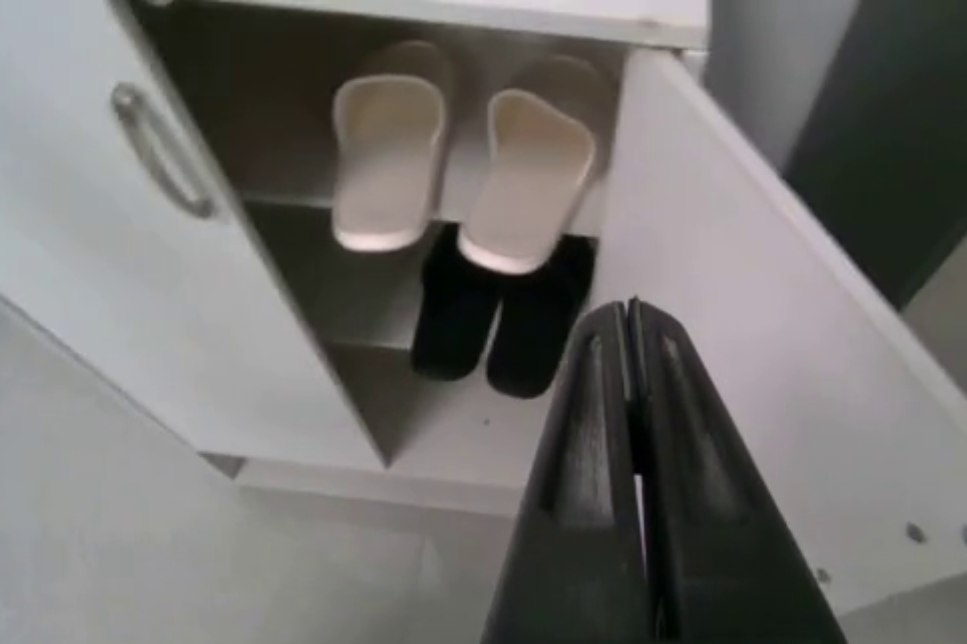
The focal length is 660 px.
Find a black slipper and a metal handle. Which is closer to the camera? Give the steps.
Black slipper: pixel (460, 287), depth ≈ 78.3 cm
Metal handle: pixel (135, 117), depth ≈ 39.9 cm
Compare the depths: 39.9 < 78.3
Closer: metal handle
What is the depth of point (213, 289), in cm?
56.7
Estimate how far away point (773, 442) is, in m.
0.341
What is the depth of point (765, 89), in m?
0.720
